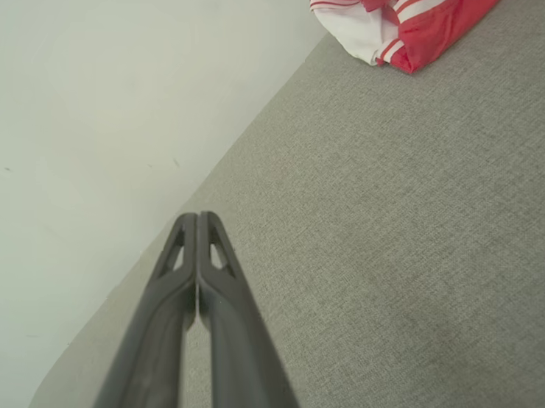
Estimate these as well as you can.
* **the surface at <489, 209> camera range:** 19.7cm
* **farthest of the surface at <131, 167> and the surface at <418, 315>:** The surface at <131, 167>
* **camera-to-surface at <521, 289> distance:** 17.2cm
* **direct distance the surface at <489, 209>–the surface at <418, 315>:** 6.3cm
